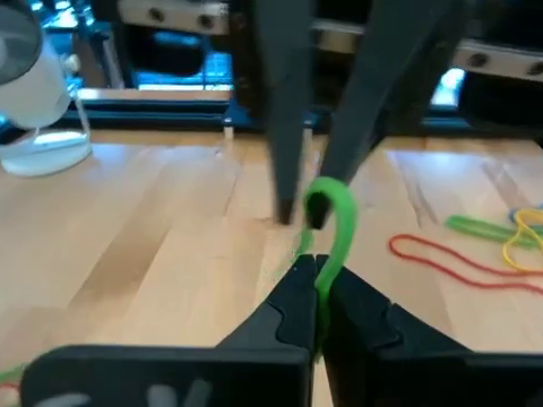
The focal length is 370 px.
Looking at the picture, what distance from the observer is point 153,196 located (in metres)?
0.40

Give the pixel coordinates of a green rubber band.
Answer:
(330,227)

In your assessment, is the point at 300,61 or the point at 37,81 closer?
the point at 300,61

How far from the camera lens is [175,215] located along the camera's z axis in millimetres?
366

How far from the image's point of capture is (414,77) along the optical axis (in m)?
0.12

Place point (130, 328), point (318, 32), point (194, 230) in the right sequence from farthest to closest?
point (194, 230), point (130, 328), point (318, 32)

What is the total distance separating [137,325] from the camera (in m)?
0.26

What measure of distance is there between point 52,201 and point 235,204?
0.654 feet

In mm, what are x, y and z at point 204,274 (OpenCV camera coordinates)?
(-56, 58, 301)

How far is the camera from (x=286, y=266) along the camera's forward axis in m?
0.31

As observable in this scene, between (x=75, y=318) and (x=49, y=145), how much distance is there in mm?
299

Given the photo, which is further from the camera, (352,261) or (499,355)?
(352,261)

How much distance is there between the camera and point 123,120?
534 mm

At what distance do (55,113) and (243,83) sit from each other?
1.328ft

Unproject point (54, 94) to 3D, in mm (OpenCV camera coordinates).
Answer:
(-248, -125, 415)

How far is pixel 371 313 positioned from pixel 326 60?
107mm

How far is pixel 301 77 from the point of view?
0.11 metres

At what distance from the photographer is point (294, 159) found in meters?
0.10
